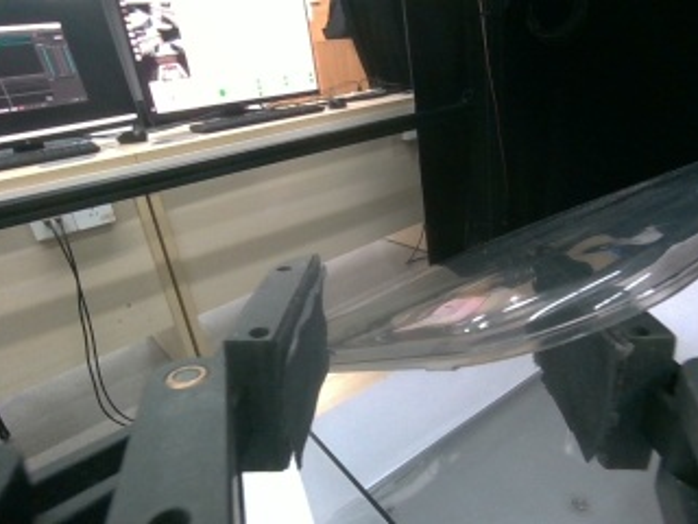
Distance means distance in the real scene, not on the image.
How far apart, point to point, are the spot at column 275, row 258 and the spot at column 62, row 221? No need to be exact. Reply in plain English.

Estimated: 2 ft.

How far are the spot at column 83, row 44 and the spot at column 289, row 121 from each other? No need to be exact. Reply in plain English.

About 2 ft.

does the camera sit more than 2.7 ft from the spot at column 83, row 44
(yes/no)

yes

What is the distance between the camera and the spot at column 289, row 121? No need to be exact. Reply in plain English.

I'd say 5 ft.

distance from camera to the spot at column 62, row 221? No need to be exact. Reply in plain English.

Its depth is about 4 ft.

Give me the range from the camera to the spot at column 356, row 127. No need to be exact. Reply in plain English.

It's 4 ft away.

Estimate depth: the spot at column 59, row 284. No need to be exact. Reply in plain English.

It's roughly 4 ft from the lens.

